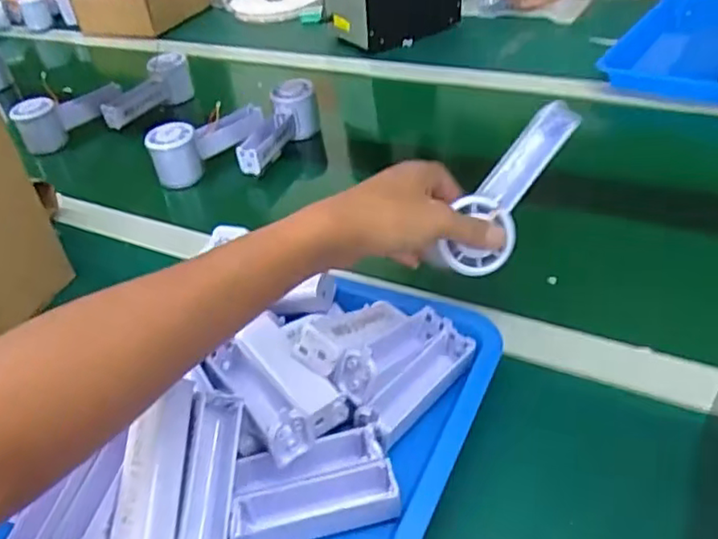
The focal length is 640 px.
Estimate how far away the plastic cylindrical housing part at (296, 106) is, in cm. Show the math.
Endpoints: (289, 79), (301, 141)
Real size ≈ 7.8 cm
Size in the image = √((301 - 289)² + (141 - 79)²) = 63 px
Distance from the camera = focal length × real size / size in the image = 640 × 7.8 / 63 = 79.2 cm
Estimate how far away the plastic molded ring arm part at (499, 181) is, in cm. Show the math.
Endpoints: (555, 99), (461, 275)
Real size ≈ 15.3 cm
Size in the image = √((555 - 461)² + (275 - 99)²) = 200 px
Distance from the camera = focal length × real size / size in the image = 640 × 15.3 / 200 = 49.0 cm
